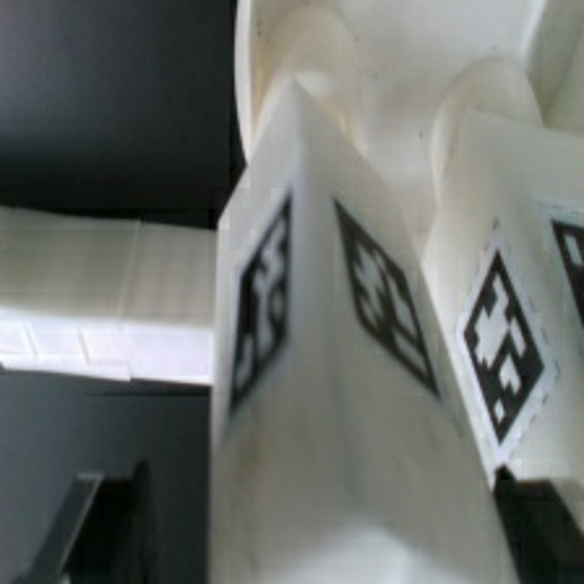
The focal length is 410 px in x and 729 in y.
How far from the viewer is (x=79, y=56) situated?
0.140 meters

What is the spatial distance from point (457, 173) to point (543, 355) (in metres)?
0.040

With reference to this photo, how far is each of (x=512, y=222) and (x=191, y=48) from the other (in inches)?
3.99

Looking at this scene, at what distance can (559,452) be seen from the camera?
8.9 centimetres

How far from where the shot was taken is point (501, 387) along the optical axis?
0.347 feet

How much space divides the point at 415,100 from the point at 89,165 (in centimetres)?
12.2

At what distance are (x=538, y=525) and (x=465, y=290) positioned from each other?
0.052 meters

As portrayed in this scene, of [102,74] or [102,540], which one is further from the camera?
[102,74]

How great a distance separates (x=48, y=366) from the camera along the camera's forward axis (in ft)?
0.544

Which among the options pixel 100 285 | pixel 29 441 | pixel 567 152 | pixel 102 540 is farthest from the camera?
pixel 29 441

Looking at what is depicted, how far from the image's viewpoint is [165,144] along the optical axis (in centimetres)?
15.4

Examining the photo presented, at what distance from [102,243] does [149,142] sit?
34 mm

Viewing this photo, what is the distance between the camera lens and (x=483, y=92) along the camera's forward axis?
12.5 cm

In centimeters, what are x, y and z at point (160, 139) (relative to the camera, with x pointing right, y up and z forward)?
(-5.1, 3.1, 15.4)

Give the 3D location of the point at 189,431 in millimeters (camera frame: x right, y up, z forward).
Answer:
(-62, -47, 239)

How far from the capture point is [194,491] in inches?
10.61

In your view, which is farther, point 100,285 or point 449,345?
point 100,285

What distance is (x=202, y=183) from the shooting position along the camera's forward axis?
0.161 meters

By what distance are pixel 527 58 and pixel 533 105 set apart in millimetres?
11

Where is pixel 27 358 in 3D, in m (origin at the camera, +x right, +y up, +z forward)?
(-0.106, -0.016, 0.163)

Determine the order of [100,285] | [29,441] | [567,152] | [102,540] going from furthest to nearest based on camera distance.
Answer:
[29,441] → [100,285] → [567,152] → [102,540]

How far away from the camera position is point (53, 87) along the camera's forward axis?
146 millimetres

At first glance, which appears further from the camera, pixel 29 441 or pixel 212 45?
pixel 29 441
